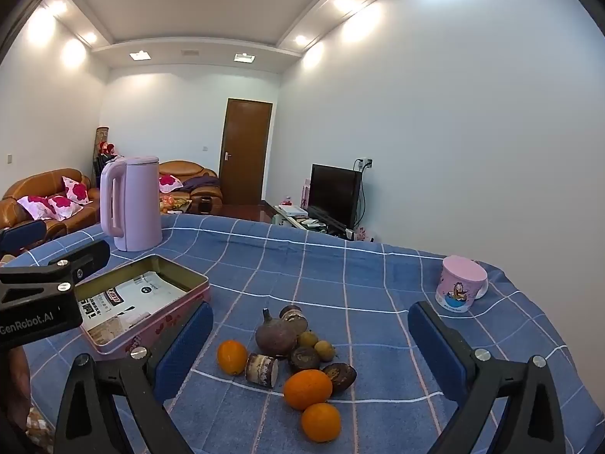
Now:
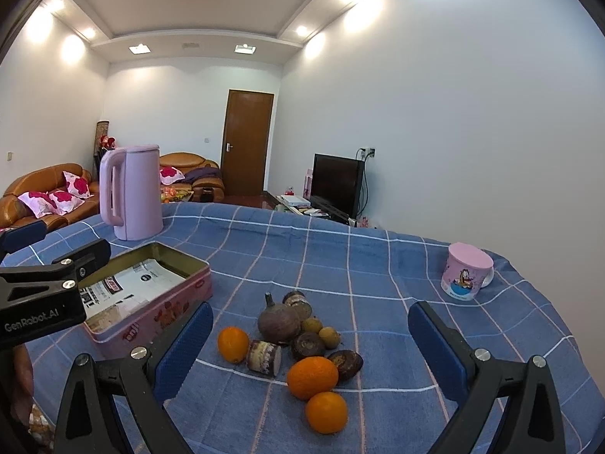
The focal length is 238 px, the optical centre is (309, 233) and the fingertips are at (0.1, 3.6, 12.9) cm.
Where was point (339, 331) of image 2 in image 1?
[334, 345]
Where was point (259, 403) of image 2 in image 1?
[257, 413]
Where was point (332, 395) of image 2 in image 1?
[326, 406]
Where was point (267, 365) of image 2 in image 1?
[265, 377]
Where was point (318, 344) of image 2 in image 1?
[314, 357]
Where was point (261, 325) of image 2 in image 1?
[258, 338]
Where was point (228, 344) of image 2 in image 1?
[227, 356]
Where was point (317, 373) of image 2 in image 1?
[312, 385]
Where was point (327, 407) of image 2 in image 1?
[321, 417]
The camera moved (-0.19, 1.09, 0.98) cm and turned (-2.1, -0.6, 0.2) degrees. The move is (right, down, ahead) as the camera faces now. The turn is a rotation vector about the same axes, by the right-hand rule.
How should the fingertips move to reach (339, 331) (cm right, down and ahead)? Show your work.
Match in image 1: (334, 345)
Lens distortion: small
Without the rotation = (334, 345) rotated by (2.1, 0.6, -0.2) degrees = (336, 335)
Shift in y = 335 - 331 = 4 px, too small to triangulate
Estimated depth ≈ 28.6 cm
Right of the camera ≈ 3.9 cm
Down from the camera ≈ 12.6 cm
From the fingertips = (right, down, depth) - fingertips = (3.9, 12.6, 28.6) - (0.1, 3.6, 12.9) = (3.8, 9.0, 15.7) cm
Would the fingertips close on that exact spot? no
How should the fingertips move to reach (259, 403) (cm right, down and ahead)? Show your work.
Match in image 1: (257, 413)
Lens distortion: too large to triangulate
Estimated depth ≈ 17.3 cm
Right of the camera ≈ -4.6 cm
Down from the camera ≈ 15.5 cm
From the fingertips = (right, down, depth) - fingertips = (-4.6, 15.5, 17.3) - (0.1, 3.6, 12.9) = (-4.7, 11.9, 4.4) cm
Would the fingertips close on that exact spot? no
